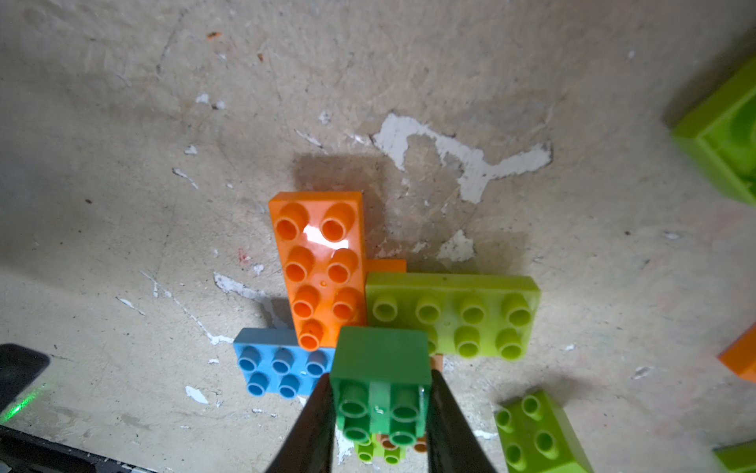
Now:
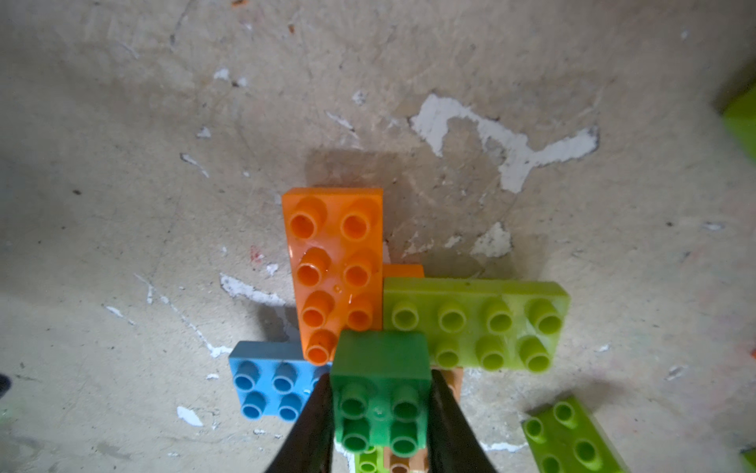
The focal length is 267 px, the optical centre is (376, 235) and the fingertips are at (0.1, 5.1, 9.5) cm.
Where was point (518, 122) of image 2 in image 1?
[474, 138]
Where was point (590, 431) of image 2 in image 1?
[551, 424]
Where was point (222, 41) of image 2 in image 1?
[201, 70]
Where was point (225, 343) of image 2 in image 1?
[223, 333]
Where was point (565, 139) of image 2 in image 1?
[520, 153]
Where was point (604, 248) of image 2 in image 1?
[564, 255]
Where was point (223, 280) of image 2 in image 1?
[216, 278]
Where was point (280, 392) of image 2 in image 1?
[279, 373]
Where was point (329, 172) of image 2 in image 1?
[303, 184]
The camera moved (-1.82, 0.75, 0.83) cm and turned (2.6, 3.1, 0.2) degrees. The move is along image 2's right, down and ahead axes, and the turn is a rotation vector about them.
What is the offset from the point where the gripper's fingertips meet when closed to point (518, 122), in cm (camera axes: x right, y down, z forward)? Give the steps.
Match in image 1: (474, 138)
Lens distortion: small
With the camera's turn undone = (474, 138) rotated by (-2.6, -3.1, -0.2) degrees = (456, 153)
Parallax in x = 456 - 518 = -62 px
Pixels from centre = 456 - 376 = 80 px
Depth = (focal length · move right - pixels from centre · move ahead) / parallax = (267 · (-1.82) - 80 · 0.83) / (-62) = (-485.94 - 66.4) / (-62) = -552.34 / (-62) = 8.9 cm
Right of the camera ≈ 4.8 cm
Down from the camera ≈ -3.5 cm
Offset = (right, down, depth) - fingertips = (4.8, -3.5, 8.9) - (0.1, 5.1, 9.5) = (4.7, -8.6, -0.6) cm
Would the fingertips close on that exact spot? no
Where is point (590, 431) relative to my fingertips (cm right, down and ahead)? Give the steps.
Match in image 1: (551, 424)
Lens distortion: small
With the camera's turn undone = (551, 424) rotated by (-2.6, -3.1, -0.2) degrees = (537, 435)
Parallax in x = 537 - 590 = -53 px
Pixels from centre = 537 - 376 = 161 px
Depth = (focal length · move right - pixels from centre · move ahead) / parallax = (267 · (-1.82) - 161 · 0.83) / (-53) = (-485.94 - 133.63) / (-53) = -619.57 / (-53) = 11.7 cm
Right of the camera ≈ 9.4 cm
Down from the camera ≈ 8.1 cm
Offset = (right, down, depth) - fingertips = (9.4, 8.1, 11.7) - (0.1, 5.1, 9.5) = (9.3, 3.0, 2.2) cm
Would the fingertips close on that exact spot? no
